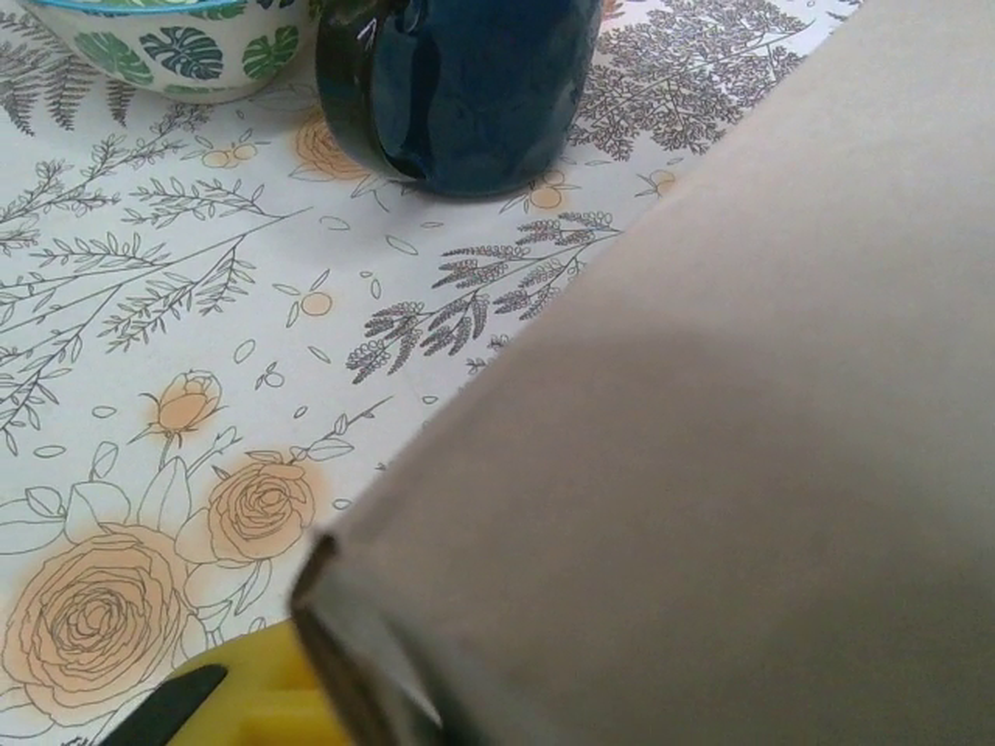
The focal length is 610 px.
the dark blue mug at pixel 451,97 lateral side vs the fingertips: left
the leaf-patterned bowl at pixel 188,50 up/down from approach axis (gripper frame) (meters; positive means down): -0.08
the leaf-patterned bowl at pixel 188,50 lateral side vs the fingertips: left
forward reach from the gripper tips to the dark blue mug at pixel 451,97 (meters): 0.12
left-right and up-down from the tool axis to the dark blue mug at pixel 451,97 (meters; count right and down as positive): -0.02, -0.07
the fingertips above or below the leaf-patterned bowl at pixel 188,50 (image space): below
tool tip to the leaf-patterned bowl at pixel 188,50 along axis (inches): 6
